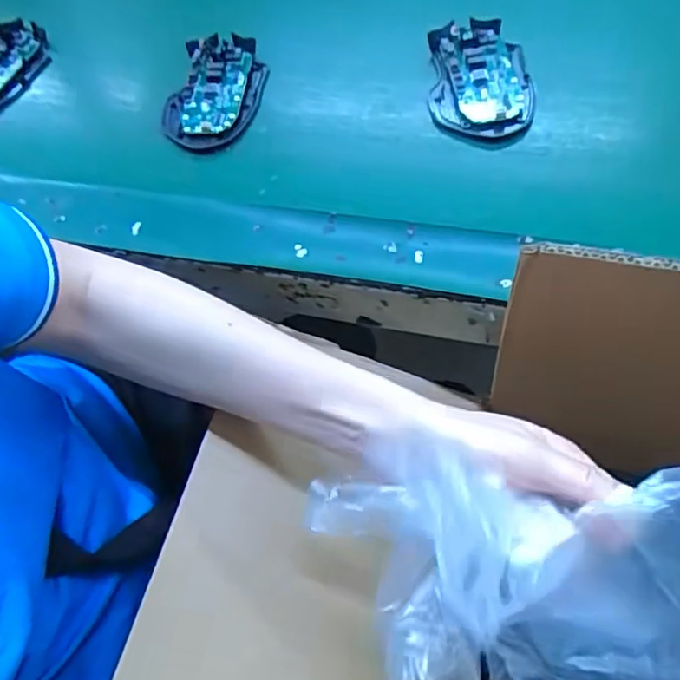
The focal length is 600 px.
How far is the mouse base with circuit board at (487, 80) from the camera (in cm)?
44.5
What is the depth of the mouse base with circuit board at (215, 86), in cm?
48.4
